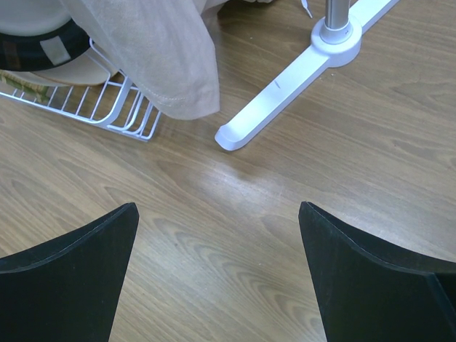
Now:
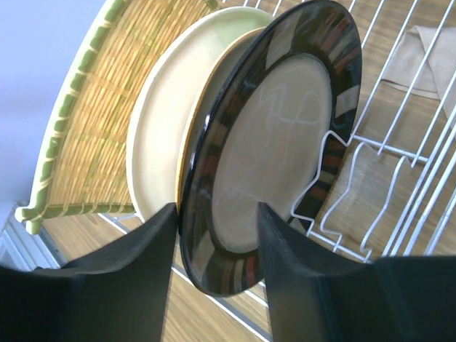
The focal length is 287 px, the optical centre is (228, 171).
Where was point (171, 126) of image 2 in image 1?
out of view
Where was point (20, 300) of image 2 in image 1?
on the gripper
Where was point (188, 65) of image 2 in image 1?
out of view
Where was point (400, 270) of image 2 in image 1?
on the gripper
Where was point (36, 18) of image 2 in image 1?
out of view
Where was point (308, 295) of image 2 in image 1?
on the gripper
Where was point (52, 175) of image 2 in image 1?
out of view
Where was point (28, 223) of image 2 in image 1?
out of view
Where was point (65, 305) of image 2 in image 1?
on the gripper
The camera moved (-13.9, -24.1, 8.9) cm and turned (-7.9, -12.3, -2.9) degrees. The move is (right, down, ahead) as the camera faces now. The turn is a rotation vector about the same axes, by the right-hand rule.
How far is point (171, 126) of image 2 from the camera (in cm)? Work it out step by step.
Same point in image 1: out of view, so can't triangulate
Depth by eye: about 18.6 cm
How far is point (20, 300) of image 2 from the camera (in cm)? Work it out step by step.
Same point in image 1: it moves with the camera, so can't triangulate
Depth by eye: about 4.1 cm
